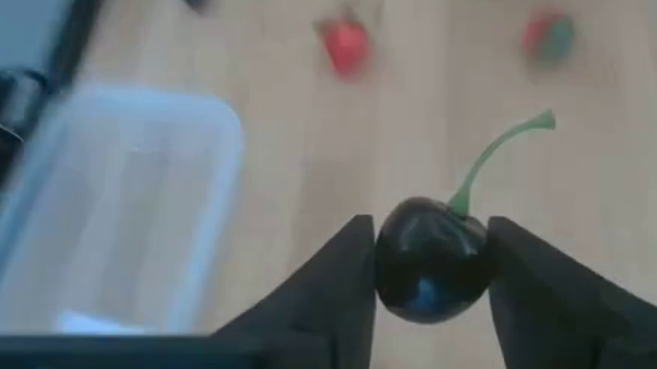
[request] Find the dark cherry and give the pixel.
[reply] (429, 263)
